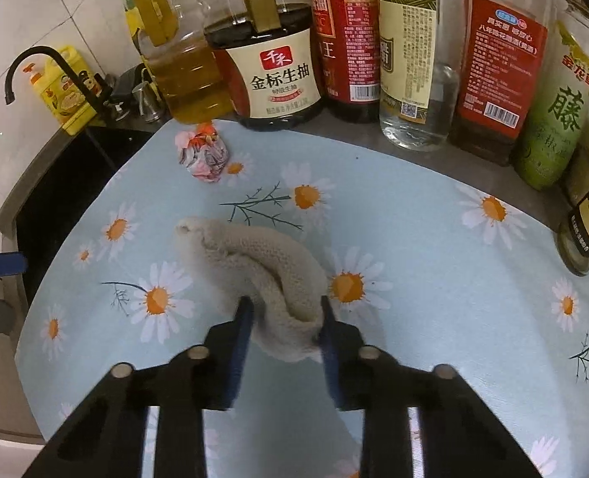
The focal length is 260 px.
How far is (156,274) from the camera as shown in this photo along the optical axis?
0.176 m

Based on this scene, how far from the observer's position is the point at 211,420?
0.117m

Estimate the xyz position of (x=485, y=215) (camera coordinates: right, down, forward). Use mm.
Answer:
(143, -18, 152)

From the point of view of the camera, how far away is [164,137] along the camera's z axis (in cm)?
27.6

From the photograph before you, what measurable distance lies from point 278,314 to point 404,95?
165 millimetres

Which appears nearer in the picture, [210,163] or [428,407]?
[428,407]

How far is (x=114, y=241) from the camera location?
0.203 meters

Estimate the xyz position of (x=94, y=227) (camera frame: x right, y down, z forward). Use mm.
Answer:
(-219, -13, 220)

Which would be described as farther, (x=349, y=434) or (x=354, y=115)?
(x=354, y=115)

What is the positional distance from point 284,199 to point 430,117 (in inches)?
5.10

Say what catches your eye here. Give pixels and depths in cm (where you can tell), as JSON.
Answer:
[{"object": "beige knitted cloth wad", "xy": [259, 266], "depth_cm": 10.4}, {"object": "daisy-print tablecloth", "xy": [411, 224], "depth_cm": 16.1}, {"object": "faucet", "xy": [76, 76]}]

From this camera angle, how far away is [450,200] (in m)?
0.164

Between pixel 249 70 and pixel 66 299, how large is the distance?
0.281 meters

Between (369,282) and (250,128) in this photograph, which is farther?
(250,128)

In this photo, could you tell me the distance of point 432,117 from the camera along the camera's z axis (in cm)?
15.7

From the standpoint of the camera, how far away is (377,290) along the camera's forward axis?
0.471ft

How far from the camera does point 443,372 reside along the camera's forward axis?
0.064 metres

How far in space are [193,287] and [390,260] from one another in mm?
130
